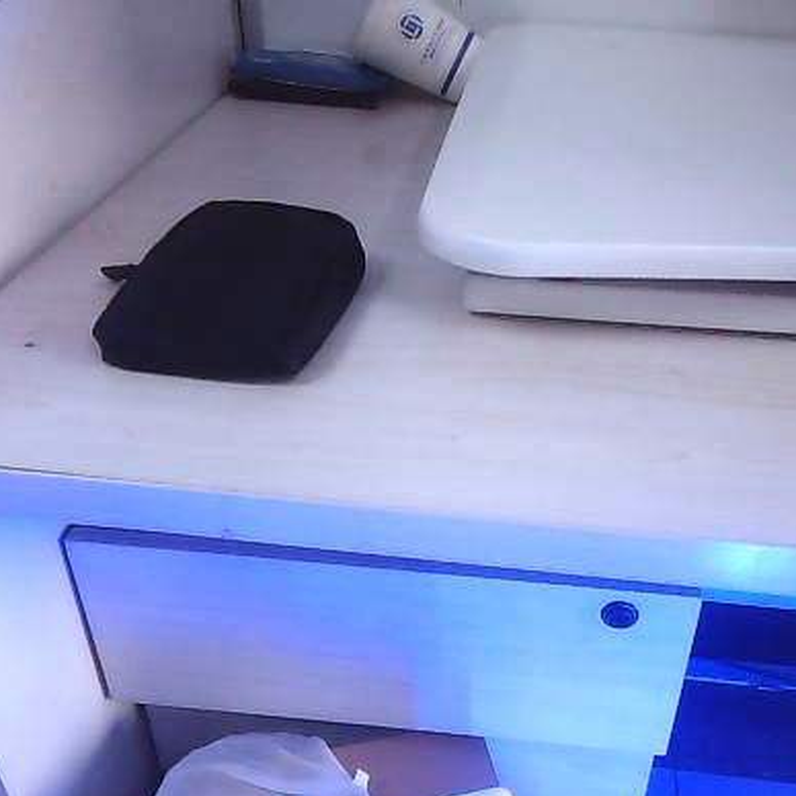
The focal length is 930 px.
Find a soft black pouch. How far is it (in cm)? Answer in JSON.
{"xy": [230, 288], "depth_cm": 45.2}
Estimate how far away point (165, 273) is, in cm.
46.4
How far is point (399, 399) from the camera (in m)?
0.43
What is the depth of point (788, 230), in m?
0.44
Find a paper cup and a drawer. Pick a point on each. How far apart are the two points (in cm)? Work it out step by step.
Paper cup: at (415, 42), depth ~ 75.4 cm
Drawer: at (372, 653), depth ~ 60.4 cm
Difference in the image plane ~ 46.9 cm
Depth difference = 75.4 - 60.4 = 15.0 cm
Distance = sqrt(difference in the image plane**2 + depth difference**2) = sqrt(46.9**2 + 15.0**2) = 49.2 cm
